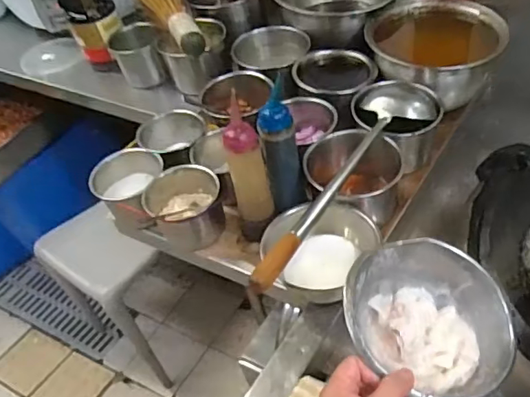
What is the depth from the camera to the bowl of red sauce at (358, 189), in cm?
86.0
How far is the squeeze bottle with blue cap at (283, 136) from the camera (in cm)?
79.5
